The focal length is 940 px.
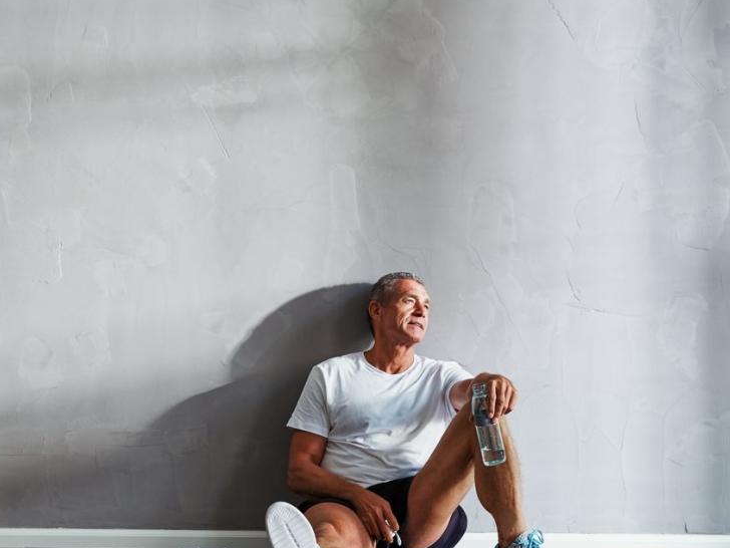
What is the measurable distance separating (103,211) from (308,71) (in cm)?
84

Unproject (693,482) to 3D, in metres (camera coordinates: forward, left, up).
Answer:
(3.26, -1.10, -0.70)

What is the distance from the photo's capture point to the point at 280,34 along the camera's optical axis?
10.6 feet

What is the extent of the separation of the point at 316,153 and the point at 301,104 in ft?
0.57

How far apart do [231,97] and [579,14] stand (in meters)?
1.22

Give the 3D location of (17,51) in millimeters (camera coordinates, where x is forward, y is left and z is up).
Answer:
(3160, 1186, 759)

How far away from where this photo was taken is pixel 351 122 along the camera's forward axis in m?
3.23

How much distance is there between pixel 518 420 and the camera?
3.23m

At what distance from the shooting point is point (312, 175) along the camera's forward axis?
321 centimetres

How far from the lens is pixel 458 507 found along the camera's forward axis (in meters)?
2.98

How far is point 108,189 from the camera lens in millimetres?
3164

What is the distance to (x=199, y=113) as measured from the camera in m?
3.19

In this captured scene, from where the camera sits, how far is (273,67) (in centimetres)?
322

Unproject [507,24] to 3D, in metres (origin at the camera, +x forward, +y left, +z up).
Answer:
(3.28, -0.48, 0.85)

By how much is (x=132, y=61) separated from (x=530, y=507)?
203cm

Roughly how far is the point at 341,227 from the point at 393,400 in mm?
613

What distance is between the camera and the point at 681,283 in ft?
10.8

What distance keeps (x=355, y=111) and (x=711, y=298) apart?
1.37 m
